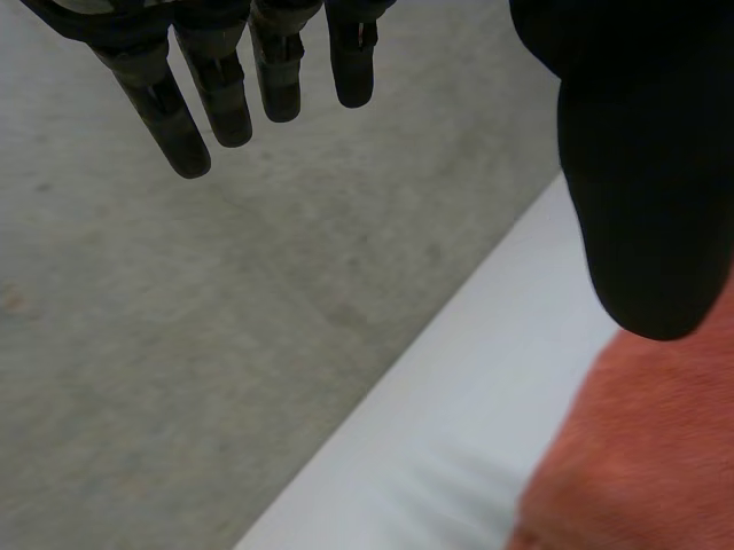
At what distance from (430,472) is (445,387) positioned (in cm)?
12.2

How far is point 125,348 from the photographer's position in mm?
559

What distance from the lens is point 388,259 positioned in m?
0.701

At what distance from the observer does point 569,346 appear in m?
0.395

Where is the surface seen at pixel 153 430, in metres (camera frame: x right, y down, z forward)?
(-0.269, 0.189, 0.559)

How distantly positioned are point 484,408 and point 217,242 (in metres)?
0.408

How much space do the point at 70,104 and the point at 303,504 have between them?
57.8cm

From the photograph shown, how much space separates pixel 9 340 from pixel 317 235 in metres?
0.395

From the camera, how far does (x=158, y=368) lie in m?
0.569

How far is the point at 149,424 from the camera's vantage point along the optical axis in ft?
1.831

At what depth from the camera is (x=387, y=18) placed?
752mm

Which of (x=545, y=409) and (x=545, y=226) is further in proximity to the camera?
(x=545, y=226)

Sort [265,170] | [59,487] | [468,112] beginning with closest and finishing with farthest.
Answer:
[59,487]
[265,170]
[468,112]

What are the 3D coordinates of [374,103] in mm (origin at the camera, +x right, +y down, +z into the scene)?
(10, -282, 723)

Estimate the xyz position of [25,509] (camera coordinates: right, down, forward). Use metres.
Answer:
(-0.386, 0.261, 0.505)

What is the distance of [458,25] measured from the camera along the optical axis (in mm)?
804

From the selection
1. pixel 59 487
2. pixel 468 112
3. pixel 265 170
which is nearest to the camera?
pixel 59 487

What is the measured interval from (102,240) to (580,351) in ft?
1.831

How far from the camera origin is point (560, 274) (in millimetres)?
514

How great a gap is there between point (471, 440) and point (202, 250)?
0.420m

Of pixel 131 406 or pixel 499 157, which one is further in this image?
pixel 499 157

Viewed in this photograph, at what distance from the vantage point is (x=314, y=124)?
0.684 meters

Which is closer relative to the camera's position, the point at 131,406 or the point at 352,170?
the point at 131,406
